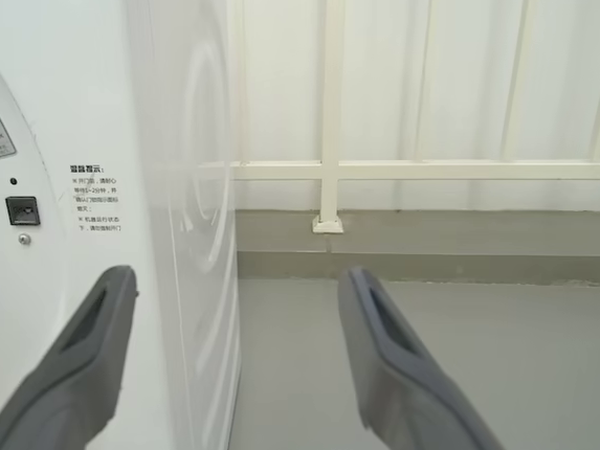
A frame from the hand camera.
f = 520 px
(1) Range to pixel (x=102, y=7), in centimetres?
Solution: I'd estimate 29.0 centimetres.
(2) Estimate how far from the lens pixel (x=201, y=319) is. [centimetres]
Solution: Estimated at 52.6 centimetres.
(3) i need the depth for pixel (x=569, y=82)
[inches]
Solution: It's about 51.5 inches away.
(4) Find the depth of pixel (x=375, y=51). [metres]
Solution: It's 1.296 metres away.
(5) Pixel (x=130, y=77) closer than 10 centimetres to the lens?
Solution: No.
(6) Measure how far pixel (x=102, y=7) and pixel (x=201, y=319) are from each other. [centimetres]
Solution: My estimate is 32.8 centimetres.
